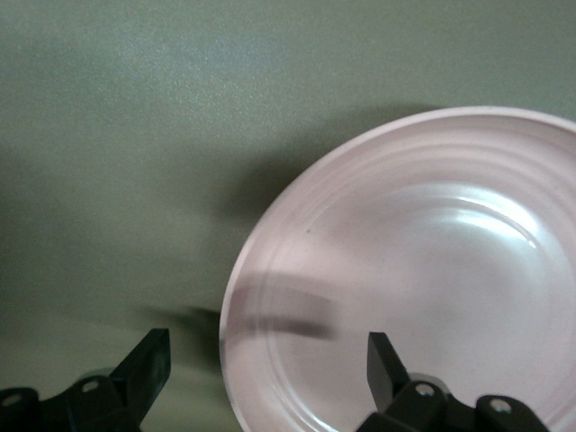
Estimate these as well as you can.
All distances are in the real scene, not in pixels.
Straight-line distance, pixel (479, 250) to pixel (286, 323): 96 mm.
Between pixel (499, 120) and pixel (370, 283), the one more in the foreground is pixel (499, 120).
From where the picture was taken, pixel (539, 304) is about 165 mm away.
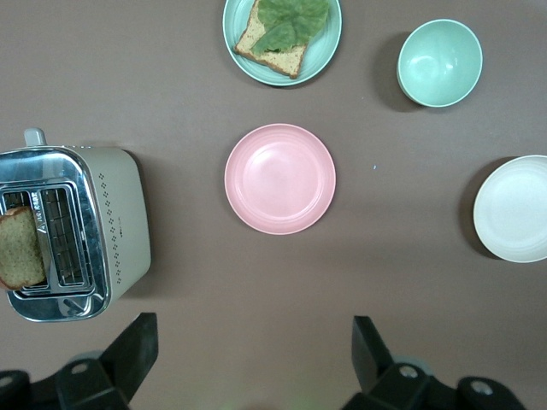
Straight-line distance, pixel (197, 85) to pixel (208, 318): 442 mm.
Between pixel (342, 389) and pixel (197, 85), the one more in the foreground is pixel (197, 85).
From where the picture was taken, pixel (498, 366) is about 665 mm away.
